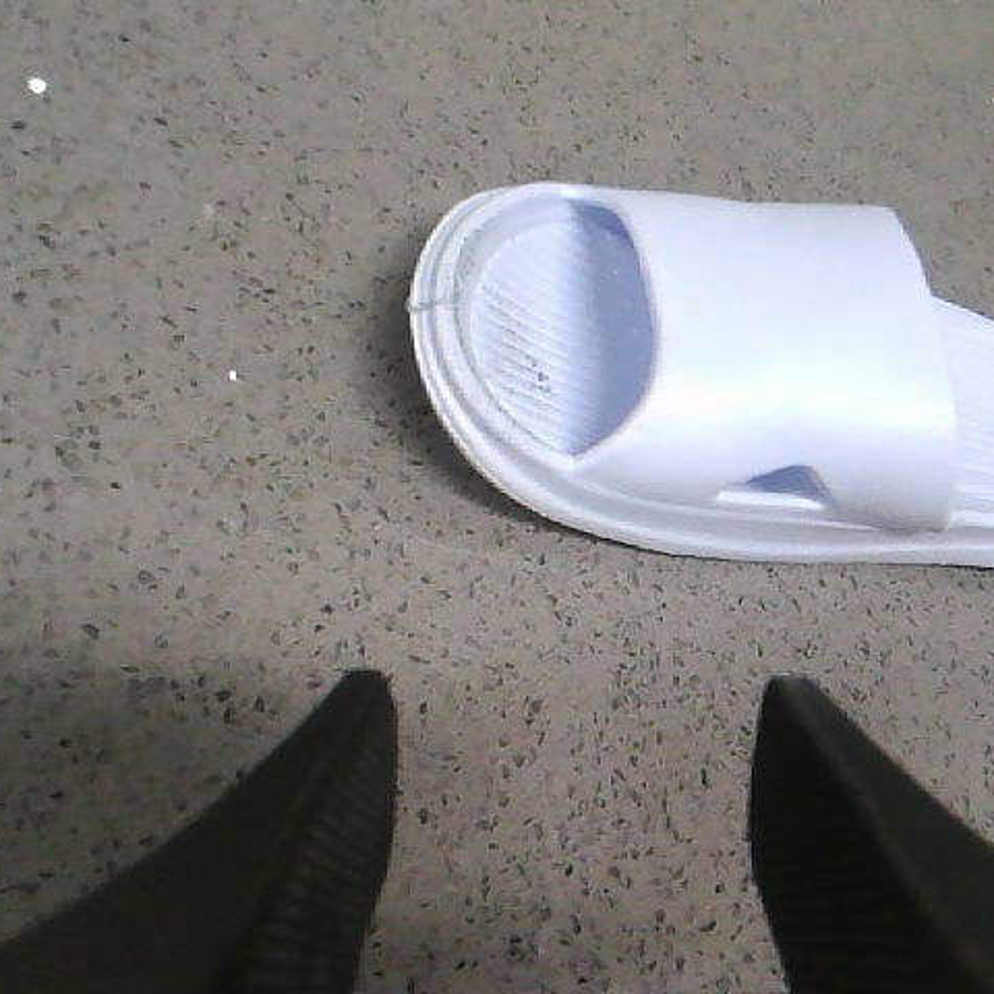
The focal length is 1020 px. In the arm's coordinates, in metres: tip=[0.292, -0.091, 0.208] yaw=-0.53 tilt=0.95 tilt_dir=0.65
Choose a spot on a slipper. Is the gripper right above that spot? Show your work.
Slipper: pixel (682, 373)
Going straight down, the gripper lands at: (328, 842)
Error right in the picture: about 0.051 m
Error up in the picture: about 0.095 m
Picture right, in the arm's axes = (cos(yaw), sin(yaw)) = (cos(-0.53), sin(-0.53)) = (0.863, -0.506)
Picture up, in the arm's axes = (-sin(yaw), cos(yaw)) = (0.506, 0.863)
Move = error right * picture right + error up * picture up = 0.051 * (0.863, -0.506) + 0.095 * (0.506, 0.863) = (0.092, 0.056) m
New position = tip + move = (0.292, -0.091) + (0.092, 0.056) = (0.384, -0.035) m
Length of the move = sqrt(0.092^2 + 0.056^2) = 0.108 m
Lined up (within 0.02 m)? 0.108 >= 0.02, so no
